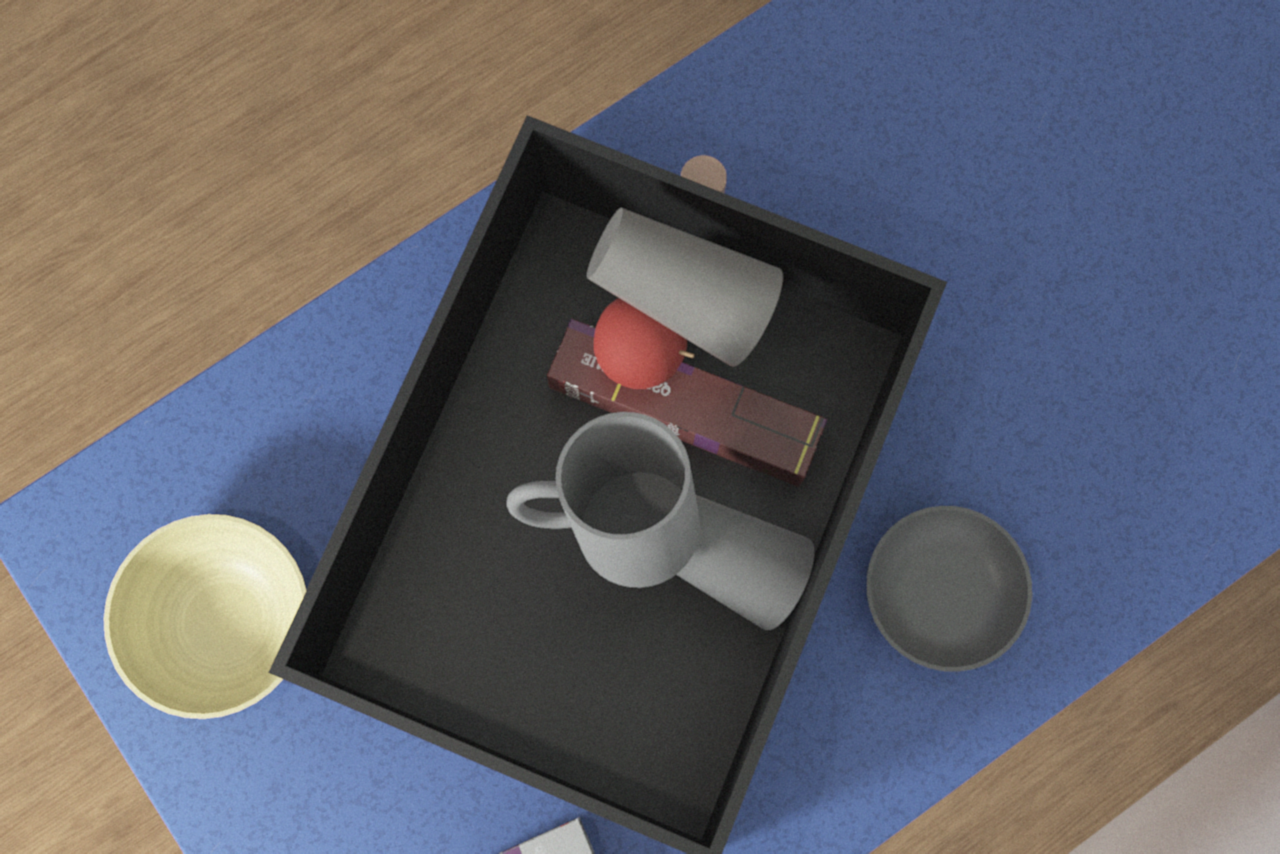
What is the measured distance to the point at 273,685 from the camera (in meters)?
1.036

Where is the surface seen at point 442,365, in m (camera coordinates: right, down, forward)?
(-0.134, -0.042, 1.064)

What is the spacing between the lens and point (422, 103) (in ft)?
6.283

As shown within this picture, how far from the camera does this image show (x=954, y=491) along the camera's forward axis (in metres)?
1.117

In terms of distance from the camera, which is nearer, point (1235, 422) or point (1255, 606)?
point (1235, 422)

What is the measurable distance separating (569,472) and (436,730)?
0.183m

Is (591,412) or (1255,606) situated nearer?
(591,412)

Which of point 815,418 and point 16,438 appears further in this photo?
point 16,438

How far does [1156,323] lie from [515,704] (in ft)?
1.766

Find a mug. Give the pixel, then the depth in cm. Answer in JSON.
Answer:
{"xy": [622, 497], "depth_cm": 102.3}

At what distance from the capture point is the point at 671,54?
1931 millimetres

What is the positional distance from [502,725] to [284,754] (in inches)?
5.94

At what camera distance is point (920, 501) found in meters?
1.115

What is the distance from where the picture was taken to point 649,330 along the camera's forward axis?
1.030m

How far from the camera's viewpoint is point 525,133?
1.043 metres

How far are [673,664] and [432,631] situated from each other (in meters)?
0.169

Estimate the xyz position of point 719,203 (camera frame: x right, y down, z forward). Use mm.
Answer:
(52, -148, 1034)

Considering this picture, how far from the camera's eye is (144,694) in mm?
1035
